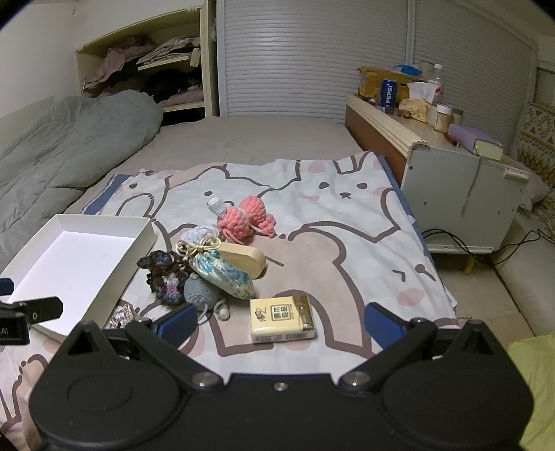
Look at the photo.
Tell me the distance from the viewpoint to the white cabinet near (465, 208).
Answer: 19.9 inches
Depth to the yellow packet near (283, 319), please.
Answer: 11.4 inches
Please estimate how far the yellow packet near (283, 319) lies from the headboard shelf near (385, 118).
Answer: 23.1 inches
